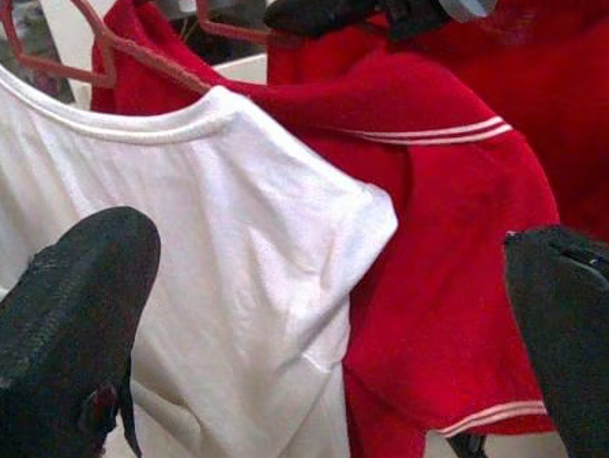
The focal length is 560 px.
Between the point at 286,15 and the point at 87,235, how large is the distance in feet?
0.77

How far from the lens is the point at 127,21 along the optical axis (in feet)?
0.95

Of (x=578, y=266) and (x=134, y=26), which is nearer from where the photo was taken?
(x=578, y=266)

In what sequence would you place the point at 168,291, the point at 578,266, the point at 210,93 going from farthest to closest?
the point at 168,291
the point at 210,93
the point at 578,266

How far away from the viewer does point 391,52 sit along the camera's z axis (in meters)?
0.29

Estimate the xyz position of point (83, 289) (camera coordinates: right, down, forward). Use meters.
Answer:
(-0.029, 0.008, 0.071)

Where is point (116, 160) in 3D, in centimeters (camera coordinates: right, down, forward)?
(-11.3, -4.1, 32.6)

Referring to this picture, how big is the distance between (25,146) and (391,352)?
0.27 meters

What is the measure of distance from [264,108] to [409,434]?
0.901 feet

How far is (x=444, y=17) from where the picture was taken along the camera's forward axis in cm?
25.0

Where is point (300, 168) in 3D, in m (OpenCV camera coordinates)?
(-0.002, -0.031, 0.281)

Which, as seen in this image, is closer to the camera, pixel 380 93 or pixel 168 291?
pixel 380 93

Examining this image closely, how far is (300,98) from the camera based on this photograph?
28.7 centimetres

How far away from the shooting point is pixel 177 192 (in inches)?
12.61

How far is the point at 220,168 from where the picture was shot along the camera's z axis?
298mm

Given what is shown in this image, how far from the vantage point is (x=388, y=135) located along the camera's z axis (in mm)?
300

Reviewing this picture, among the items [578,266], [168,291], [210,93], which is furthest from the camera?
[168,291]

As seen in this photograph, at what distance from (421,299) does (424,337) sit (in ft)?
0.08

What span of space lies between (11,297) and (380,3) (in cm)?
23.4

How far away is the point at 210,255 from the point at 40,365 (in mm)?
274

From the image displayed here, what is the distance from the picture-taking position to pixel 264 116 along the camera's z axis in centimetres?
27.8

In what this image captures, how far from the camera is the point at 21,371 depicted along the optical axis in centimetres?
5.9

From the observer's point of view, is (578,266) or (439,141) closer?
(578,266)
